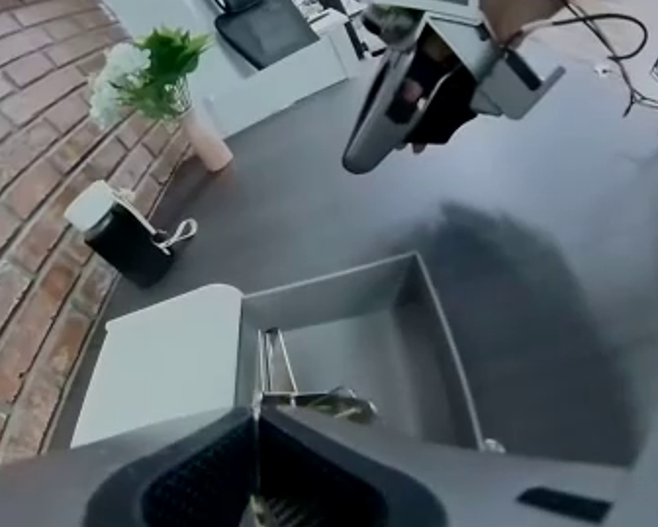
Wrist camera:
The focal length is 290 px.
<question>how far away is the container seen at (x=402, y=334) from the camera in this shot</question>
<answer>21.7 centimetres</answer>
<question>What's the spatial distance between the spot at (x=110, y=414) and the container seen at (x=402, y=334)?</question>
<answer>21.9 centimetres</answer>
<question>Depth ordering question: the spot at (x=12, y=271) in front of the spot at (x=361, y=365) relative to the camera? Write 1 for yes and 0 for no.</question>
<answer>0</answer>
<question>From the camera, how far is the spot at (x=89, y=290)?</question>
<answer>36.7 centimetres</answer>
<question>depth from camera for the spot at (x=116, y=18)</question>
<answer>53.1 centimetres</answer>
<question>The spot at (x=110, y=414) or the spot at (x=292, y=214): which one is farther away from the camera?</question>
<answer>The spot at (x=292, y=214)</answer>
